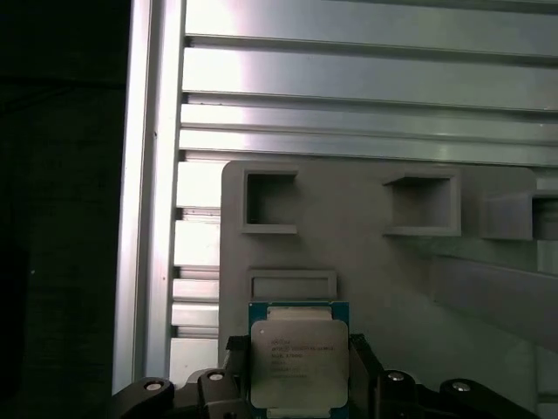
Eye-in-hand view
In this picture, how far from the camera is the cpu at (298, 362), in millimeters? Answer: Maybe 147mm.
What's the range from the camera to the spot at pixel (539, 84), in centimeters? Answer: That's 24.6cm.
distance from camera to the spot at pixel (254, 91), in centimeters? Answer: Around 24.0cm.
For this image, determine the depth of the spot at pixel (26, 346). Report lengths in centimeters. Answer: It's 103.6cm away.
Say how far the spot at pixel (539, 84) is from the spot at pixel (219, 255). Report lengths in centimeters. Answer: roughly 25.8cm
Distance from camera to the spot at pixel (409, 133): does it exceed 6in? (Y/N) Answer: Y
